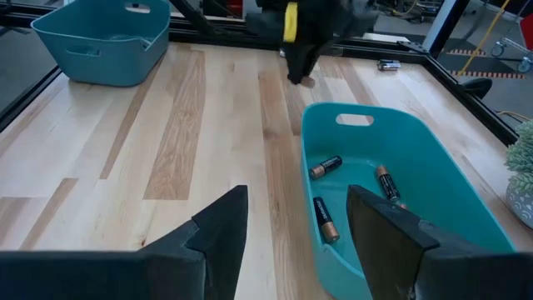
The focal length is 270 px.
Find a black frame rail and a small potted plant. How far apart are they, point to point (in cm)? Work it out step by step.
Black frame rail: pixel (358, 48), depth: about 62.4 cm
Small potted plant: pixel (519, 163), depth: about 29.6 cm
Difference across the image: about 26.1 cm
Depth difference = 62.4 - 29.6 = 32.8 cm
Distance = sqrt(difference across the image^2 + depth difference^2) = sqrt(26.1^2 + 32.8^2) = 41.9 cm
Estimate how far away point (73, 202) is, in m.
0.268
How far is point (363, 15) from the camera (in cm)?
31.0
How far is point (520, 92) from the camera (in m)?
2.566
